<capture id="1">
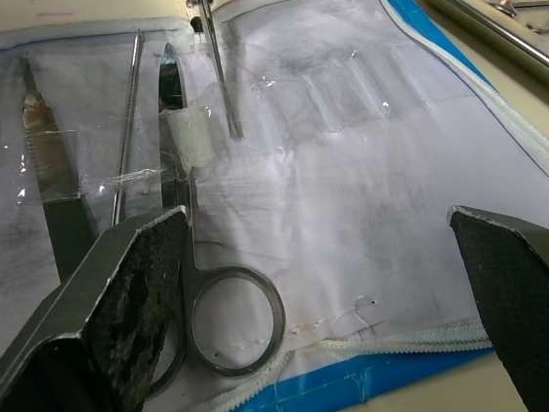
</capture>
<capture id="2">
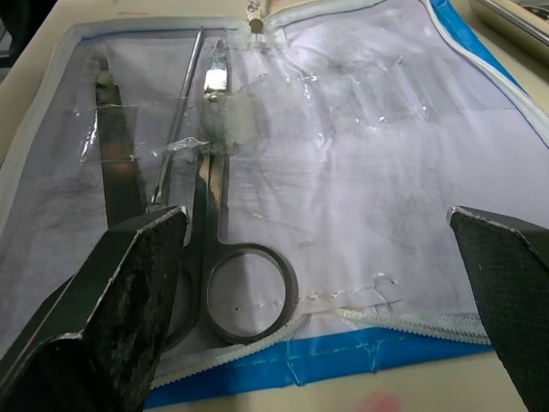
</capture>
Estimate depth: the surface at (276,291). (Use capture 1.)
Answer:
About 9.2 centimetres from the camera.
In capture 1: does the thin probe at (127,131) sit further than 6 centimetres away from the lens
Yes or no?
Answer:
yes
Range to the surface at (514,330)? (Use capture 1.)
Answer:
Its depth is about 7.4 centimetres.
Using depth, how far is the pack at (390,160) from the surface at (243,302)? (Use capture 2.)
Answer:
Approximately 6.3 centimetres.
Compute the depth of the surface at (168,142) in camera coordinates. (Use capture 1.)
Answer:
Roughly 11.9 centimetres from the viewpoint.
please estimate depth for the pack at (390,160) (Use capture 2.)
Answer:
About 11.7 centimetres.
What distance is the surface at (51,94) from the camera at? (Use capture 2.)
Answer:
Looks like 14.1 centimetres.
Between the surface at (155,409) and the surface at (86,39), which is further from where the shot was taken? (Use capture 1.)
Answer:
It's the surface at (86,39).
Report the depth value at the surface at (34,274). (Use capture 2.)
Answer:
It's about 9.6 centimetres away.
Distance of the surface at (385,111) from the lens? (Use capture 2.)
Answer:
Approximately 13.1 centimetres.
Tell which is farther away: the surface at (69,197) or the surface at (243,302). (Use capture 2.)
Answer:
The surface at (69,197), by depth.
